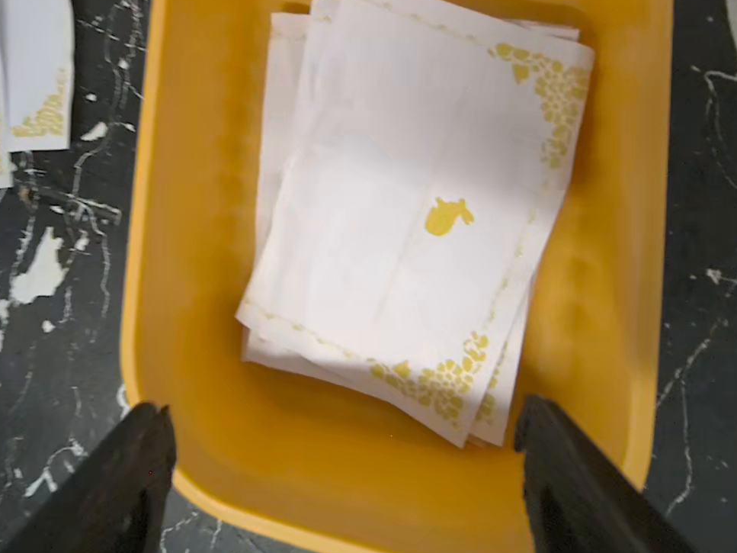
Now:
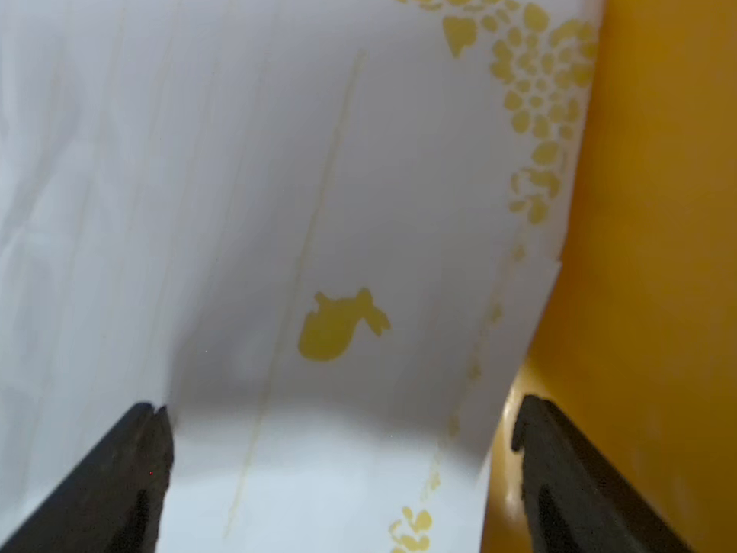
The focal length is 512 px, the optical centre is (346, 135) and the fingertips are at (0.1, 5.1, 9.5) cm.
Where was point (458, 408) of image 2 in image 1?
[508, 273]
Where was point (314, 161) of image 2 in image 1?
[447, 122]
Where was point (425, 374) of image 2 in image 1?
[491, 251]
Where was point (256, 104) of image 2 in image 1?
[422, 94]
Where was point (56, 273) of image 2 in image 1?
[321, 164]
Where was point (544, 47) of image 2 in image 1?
[560, 80]
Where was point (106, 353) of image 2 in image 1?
[336, 211]
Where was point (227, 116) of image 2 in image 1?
[409, 98]
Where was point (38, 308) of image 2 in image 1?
[316, 174]
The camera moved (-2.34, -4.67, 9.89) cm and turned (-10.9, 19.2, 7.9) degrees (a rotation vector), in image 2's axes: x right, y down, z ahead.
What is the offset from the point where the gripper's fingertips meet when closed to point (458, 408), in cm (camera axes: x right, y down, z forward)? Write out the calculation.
Match in image 1: (508, 273)
Lens distortion: small
Without the rotation = (508, 273) rotated by (10.9, -19.2, -7.9) degrees = (339, 158)
Disparity in y = 158 − 408 = -250 px
Pixels from centre = 158 − 135 = 23 px
Depth = (focal length × move down − pixels from centre × move ahead) ÷ disparity = (512 × (-4.67) − 23 × 9.89) ÷ (-250) = (-2391.04 − 227.47) ÷ (-250) = -2618.51 ÷ (-250) = 10.5 cm
Right of the camera ≈ 2.3 cm
Down from the camera ≈ 5.2 cm
Offset = (right, down, depth) − fingertips = (2.3, 5.2, 10.5) − (0.1, 5.1, 9.5) = (2.2, 0.1, 1.0) cm
If I closed now, would that point be between the fingertips? maybe
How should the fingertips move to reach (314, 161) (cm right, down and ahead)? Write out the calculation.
Match in image 1: (447, 122)
Lens distortion: small
Without the rotation = (447, 122) rotated by (10.9, -19.2, -7.9) degrees = (264, 21)
Disparity in y = 21 − 161 = -140 px
Pixels from centre = 21 − 135 = -114 px
Depth = (focal length × move down − pixels from centre × move ahead) ÷ disparity = (512 × (-4.67) − (-114) × 9.89) ÷ (-140) = (-2391.04 − (-1127.46)) ÷ (-140) = -1263.58 ÷ (-140) = 9.0 cm
Right of the camera = (x − centre x) × depth ÷ focal length = (314 − 346) × 9.0 ÷ 512 = -0.6 cm
Down from the camera = (y − centre y) × depth ÷ focal length = (161 − 135) × 9.0 ÷ 512 = 0.5 cm
Offset = (right, down, depth) − fingertips = (-0.6, 0.5, 9.0) − (0.1, 5.1, 9.5) = (-0.7, -4.6, -0.5) cm
If I closed now, would that point be between the fingertips? no
